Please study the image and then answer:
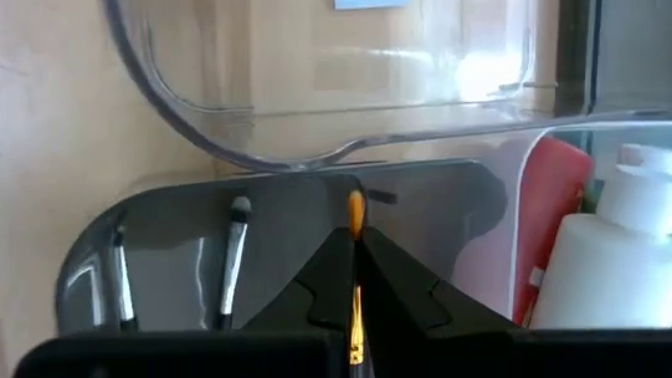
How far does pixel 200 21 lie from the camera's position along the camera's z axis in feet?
0.538

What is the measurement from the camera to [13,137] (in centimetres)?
14.0

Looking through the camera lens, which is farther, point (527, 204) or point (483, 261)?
point (527, 204)

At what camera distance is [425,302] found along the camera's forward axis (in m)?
0.067

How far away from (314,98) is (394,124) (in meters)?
0.049

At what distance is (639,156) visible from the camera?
0.647ft

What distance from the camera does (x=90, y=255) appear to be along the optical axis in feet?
0.516

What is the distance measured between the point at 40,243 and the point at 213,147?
7.4 cm

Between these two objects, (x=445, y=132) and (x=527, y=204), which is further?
(x=445, y=132)

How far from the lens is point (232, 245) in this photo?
0.182m

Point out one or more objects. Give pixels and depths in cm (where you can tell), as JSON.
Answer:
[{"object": "red bottle", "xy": [555, 197], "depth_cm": 20.7}, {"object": "white bottle", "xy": [625, 253], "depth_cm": 16.6}, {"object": "shaft", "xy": [355, 321]}, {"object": "grey bin", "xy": [178, 229], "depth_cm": 17.2}]

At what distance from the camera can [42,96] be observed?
142mm

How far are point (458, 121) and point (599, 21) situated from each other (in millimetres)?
120

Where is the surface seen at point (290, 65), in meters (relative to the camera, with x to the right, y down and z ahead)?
(-0.021, -0.057, 0.186)

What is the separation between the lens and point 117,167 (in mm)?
157

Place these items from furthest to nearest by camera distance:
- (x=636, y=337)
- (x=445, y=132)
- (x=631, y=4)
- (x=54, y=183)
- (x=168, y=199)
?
(x=631, y=4)
(x=445, y=132)
(x=168, y=199)
(x=54, y=183)
(x=636, y=337)

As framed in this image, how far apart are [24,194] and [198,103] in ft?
0.236

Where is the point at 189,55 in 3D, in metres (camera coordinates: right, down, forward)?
(-0.060, -0.055, 0.164)
